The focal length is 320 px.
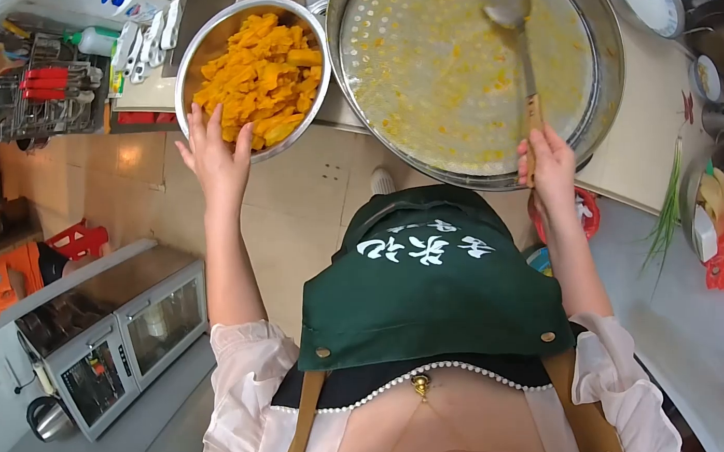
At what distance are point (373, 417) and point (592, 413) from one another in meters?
0.165

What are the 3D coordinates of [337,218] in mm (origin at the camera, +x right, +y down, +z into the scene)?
(-109, -35, 1436)

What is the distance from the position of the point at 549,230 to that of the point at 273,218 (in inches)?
51.23

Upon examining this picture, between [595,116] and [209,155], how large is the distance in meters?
0.642

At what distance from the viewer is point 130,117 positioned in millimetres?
1170

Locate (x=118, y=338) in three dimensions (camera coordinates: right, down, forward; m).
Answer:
(-0.993, 0.454, 0.946)

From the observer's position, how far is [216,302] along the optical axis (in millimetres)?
385

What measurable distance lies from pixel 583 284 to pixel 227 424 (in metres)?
0.404

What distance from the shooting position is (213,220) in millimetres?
375

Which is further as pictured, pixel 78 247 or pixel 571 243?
pixel 78 247

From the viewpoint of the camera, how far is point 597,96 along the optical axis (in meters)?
0.443

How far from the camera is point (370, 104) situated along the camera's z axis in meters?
0.530

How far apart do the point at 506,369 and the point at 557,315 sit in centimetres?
7.1

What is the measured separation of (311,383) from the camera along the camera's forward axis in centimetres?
22.7

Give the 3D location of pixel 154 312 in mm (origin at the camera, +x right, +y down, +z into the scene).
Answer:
(-1044, 433, 1308)

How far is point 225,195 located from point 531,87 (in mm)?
432

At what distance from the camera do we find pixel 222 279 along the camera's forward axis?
0.383m

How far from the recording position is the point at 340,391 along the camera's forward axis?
8.87 inches

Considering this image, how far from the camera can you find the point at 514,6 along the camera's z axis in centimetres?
36.8
